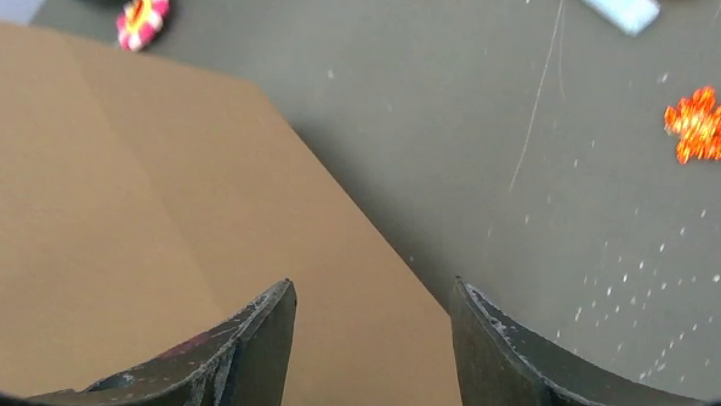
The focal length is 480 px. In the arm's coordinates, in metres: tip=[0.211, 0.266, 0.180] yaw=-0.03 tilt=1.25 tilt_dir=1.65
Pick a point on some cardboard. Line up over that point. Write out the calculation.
Cardboard: at (159, 192)
Going straight down, the gripper lands at: (439, 335)
Error right in the picture ≈ -0.105 m
Error up in the picture ≈ 0.054 m
Picture right, in the arm's axes = (cos(yaw), sin(yaw)) = (cos(-0.03), sin(-0.03)) = (1.000, -0.030)
Picture up, in the arm's axes = (-sin(yaw), cos(yaw)) = (0.030, 1.000)
Move = error right · picture right + error up · picture up = -0.105 · (1.000, -0.030) + 0.054 · (0.030, 1.000) = (-0.103, 0.057) m
Goal = tip + move = (0.211, 0.266) + (-0.103, 0.057) = (0.108, 0.323) m
Length of the move = √((-0.103)² + 0.057²) = 0.118 m
Lined up to begin with (within 0.02 m)? 0.118 ≥ 0.02, so no
